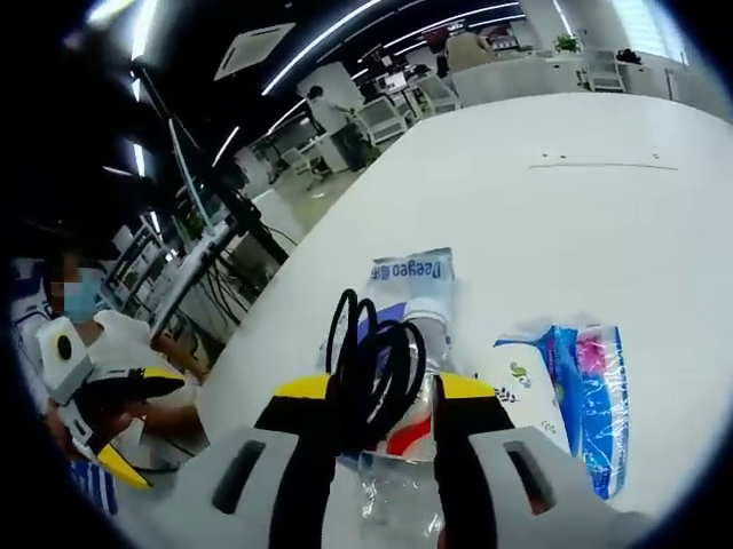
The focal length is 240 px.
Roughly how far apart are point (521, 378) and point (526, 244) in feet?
0.547

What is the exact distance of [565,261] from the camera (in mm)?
175

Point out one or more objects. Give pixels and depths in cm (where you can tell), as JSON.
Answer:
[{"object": "black cable coil", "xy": [373, 373]}, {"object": "blue-and-white packet", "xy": [412, 275], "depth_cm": 24.0}, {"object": "clear plastic bottle", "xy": [402, 458]}, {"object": "white paper cup", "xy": [529, 396], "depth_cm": 8.2}, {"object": "blue pouch", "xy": [596, 396]}]

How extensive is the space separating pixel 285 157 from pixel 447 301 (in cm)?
469.1

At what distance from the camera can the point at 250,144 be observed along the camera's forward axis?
4.217 metres

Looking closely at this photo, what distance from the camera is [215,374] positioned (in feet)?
1.091

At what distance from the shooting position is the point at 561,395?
0.097 m

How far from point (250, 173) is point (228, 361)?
5.232m

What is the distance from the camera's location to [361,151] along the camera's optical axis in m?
3.284

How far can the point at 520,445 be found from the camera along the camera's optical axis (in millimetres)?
45

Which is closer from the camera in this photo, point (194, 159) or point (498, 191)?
point (498, 191)

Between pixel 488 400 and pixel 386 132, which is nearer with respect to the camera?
pixel 488 400

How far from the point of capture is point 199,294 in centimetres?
130.1

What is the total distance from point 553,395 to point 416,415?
72 millimetres

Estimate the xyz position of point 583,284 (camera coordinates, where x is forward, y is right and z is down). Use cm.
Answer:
(15.1, 17.5, 1.4)

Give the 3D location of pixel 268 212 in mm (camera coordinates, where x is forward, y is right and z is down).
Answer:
(1726, -856, -439)

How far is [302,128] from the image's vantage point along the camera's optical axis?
14.758 ft

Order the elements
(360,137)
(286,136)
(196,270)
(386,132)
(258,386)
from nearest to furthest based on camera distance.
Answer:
(258,386)
(196,270)
(386,132)
(360,137)
(286,136)
